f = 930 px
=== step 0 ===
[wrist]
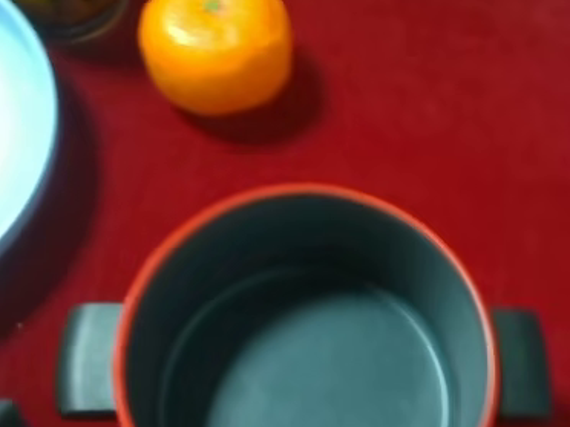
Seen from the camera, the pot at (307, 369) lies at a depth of 41.8 cm.
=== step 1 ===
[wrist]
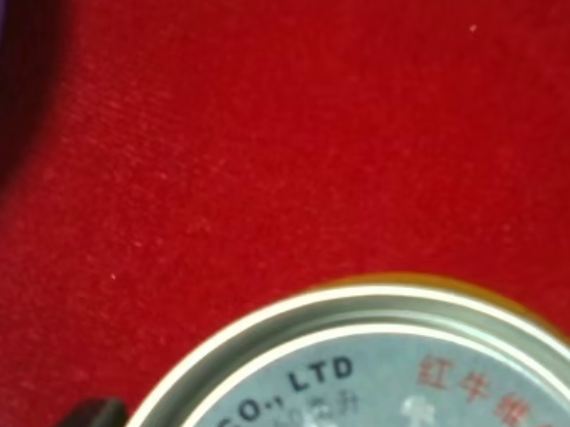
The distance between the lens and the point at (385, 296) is 10.0 cm.
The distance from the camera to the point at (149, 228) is 23.9 cm.
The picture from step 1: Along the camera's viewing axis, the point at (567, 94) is 23.1 cm out.
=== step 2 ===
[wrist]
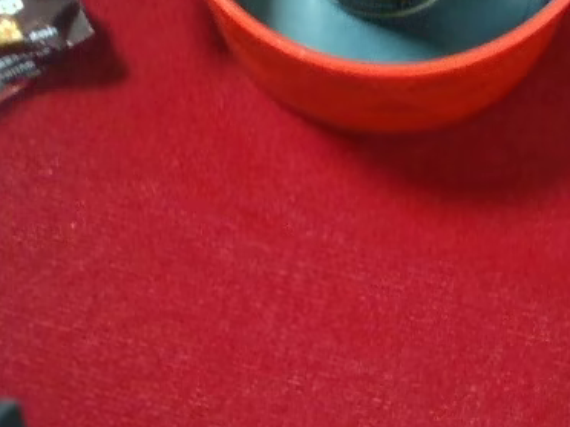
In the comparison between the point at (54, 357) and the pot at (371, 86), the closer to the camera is the pot at (371, 86).
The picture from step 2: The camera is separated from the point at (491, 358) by 32.3 cm.
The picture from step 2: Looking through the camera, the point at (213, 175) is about 34.7 cm away.
